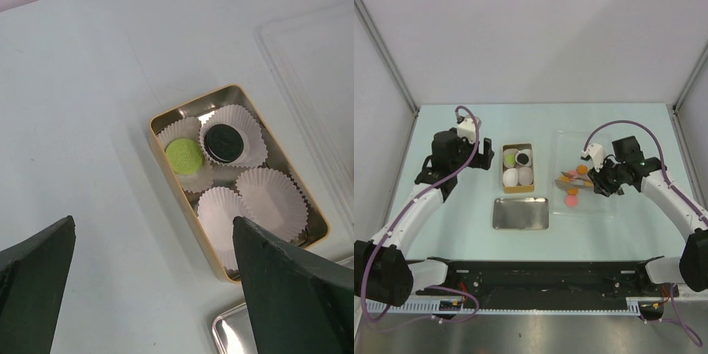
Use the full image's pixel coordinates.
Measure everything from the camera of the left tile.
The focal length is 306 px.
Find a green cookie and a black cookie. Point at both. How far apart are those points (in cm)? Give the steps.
Green cookie: at (185, 155), depth ≈ 35.4 cm
Black cookie: at (222, 141), depth ≈ 34.8 cm
Offset across the image ≈ 4.5 cm
Depth offset = 35.4 − 34.8 = 0.6 cm
Distance = √(offset across the image² + depth offset²) = √(4.5² + 0.6²) = 4.5 cm
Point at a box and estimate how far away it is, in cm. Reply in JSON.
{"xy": [190, 211], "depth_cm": 31.3}
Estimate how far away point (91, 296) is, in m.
0.32
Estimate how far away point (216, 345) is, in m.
0.31
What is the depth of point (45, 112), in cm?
38.3
